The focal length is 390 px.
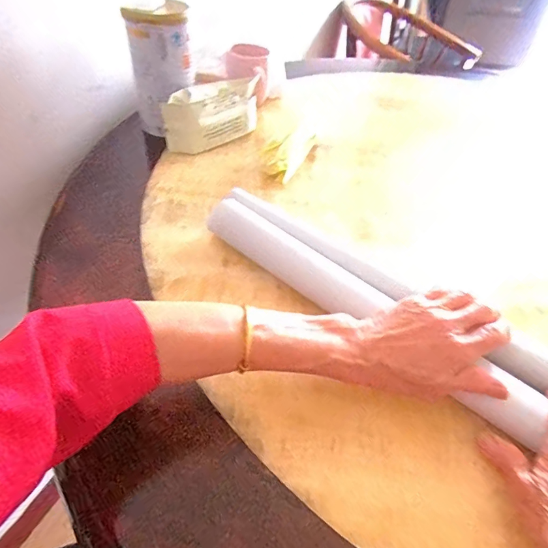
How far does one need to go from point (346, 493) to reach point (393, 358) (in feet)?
0.35

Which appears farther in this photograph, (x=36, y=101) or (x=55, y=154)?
(x=55, y=154)

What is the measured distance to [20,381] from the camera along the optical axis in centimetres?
20.9

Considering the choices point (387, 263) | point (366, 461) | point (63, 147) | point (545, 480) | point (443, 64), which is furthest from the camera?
point (443, 64)

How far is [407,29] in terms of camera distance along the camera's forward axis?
6.881 ft

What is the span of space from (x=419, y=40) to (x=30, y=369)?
7.449 feet

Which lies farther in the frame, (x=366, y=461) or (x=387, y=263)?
(x=387, y=263)

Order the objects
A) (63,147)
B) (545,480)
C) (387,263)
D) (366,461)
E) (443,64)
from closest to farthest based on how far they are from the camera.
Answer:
1. (545,480)
2. (366,461)
3. (387,263)
4. (63,147)
5. (443,64)

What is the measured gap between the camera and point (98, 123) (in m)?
0.74

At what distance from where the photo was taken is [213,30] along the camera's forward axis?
81.4 centimetres

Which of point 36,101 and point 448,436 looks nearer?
point 448,436

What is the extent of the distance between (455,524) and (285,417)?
14.5 centimetres

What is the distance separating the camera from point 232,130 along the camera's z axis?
0.66 metres

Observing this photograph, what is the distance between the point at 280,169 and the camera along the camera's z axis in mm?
576

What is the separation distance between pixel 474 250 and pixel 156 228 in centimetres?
43.0

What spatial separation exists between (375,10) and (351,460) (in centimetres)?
213.8

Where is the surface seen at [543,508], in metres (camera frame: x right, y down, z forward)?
(0.175, 0.152, 0.252)

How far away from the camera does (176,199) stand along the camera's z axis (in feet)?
1.74

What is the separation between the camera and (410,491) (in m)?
0.30

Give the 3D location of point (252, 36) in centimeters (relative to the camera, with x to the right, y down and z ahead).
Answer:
(-5.5, -61.8, 100.6)

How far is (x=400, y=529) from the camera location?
10.96 inches

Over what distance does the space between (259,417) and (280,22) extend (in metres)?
1.35

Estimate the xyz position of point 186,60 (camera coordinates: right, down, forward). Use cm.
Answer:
(-13.4, -32.6, 59.3)
